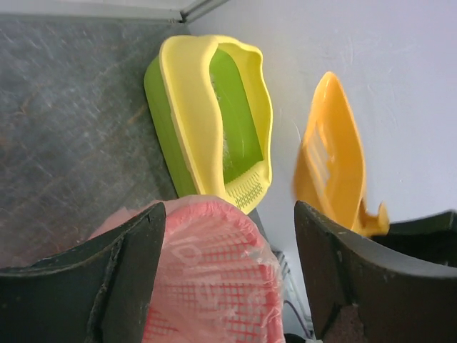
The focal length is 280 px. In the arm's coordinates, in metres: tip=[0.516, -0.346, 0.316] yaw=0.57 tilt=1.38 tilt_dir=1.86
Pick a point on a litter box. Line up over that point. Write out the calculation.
Litter box: at (208, 98)
Going straight down, the gripper lands at: (10, 244)
Error right in the image ≈ 0.164 m
Error up in the image ≈ 0.230 m
Image right, in the arm's axes = (cos(yaw), sin(yaw)) = (cos(0.57), sin(0.57)) = (0.842, 0.540)
Image up, in the arm's axes = (-sin(yaw), cos(yaw)) = (-0.540, 0.842)
Move = error right × image right + error up × image up = 0.164 × (0.842, 0.540) + 0.230 × (-0.540, 0.842) = (0.014, 0.282) m
New position = tip + move = (0.516, -0.346) + (0.014, 0.282) = (0.530, -0.064) m
Length of the move = √(0.014² + 0.282²) = 0.282 m
Already lined up (within 0.02 m)? 0.282 ≥ 0.02, so no
